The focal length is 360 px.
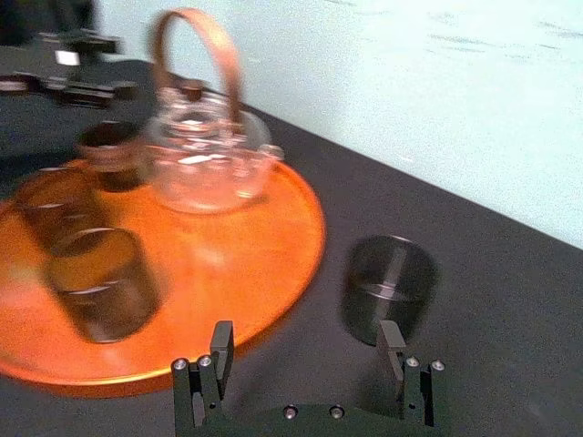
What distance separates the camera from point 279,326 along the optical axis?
0.917ft

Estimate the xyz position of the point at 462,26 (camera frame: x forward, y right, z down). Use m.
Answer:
(0.348, 0.165, -0.193)

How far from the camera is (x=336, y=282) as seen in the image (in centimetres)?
31.6

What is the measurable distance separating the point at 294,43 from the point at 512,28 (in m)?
0.28

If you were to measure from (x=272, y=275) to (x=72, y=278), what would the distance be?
0.16 metres

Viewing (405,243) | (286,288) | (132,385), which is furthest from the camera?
(286,288)

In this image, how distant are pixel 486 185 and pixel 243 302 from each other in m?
0.30

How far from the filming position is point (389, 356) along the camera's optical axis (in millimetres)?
160

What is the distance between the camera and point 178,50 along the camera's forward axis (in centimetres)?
72.1

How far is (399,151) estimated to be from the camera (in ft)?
1.52

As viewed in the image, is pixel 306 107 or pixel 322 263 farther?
pixel 306 107

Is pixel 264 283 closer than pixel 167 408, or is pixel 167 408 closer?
pixel 167 408

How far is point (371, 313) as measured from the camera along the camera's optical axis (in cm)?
24.6

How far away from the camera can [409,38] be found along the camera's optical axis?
38.9cm

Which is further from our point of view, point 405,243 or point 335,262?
point 335,262

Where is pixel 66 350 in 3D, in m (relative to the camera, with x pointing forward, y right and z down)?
(0.257, -0.164, 0.092)

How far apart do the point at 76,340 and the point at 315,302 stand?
7.24 inches

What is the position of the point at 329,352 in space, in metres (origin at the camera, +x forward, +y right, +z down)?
(0.264, 0.026, 0.095)

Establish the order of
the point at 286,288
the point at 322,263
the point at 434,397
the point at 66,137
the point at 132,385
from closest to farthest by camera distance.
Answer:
the point at 434,397, the point at 132,385, the point at 286,288, the point at 322,263, the point at 66,137

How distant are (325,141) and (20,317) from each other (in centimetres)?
40.7

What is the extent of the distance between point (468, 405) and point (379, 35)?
1.251 ft

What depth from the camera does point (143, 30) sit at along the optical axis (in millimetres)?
778

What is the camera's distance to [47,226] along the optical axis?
11.96 inches
